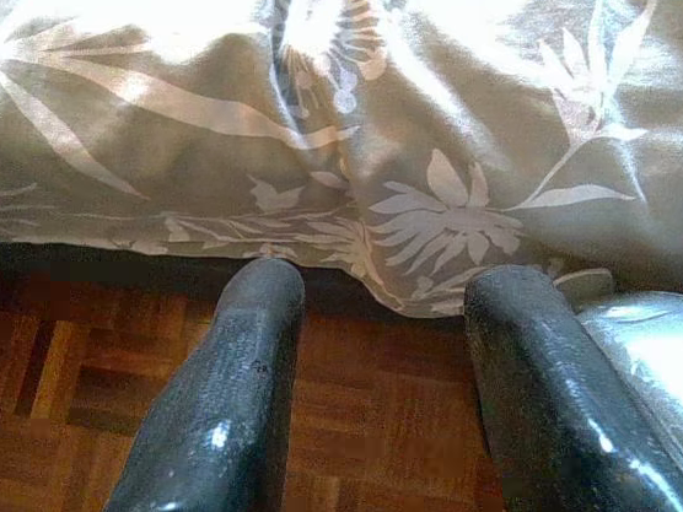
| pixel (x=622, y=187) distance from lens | 192 millimetres |
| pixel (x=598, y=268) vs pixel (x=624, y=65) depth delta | 52 millimetres |
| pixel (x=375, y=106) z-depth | 194 millimetres |
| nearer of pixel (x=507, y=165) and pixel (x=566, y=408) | pixel (x=566, y=408) |
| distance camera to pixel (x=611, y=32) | 181 millimetres |
